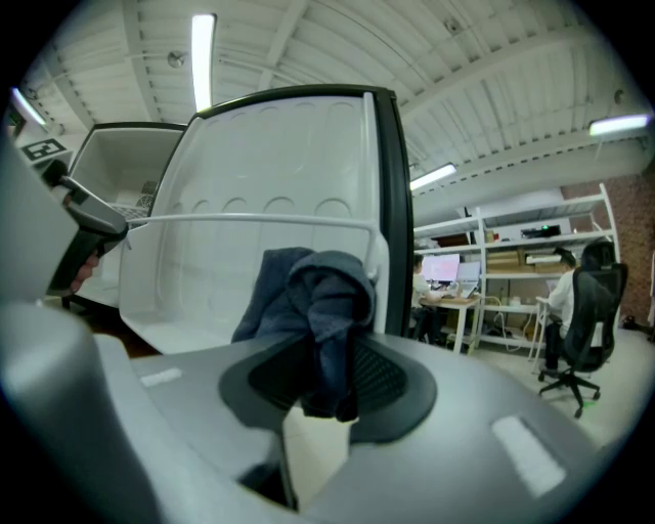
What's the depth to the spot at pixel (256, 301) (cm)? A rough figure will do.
11 centimeters.
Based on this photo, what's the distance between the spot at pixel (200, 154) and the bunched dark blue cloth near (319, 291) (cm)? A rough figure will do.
31 centimeters.
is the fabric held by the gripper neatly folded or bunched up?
bunched up
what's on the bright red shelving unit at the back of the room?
the shelving unit is white, not red, and it has boxes and other bits on it.
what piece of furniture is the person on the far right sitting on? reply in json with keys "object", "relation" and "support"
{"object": "person", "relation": "on", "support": "black office chair"}
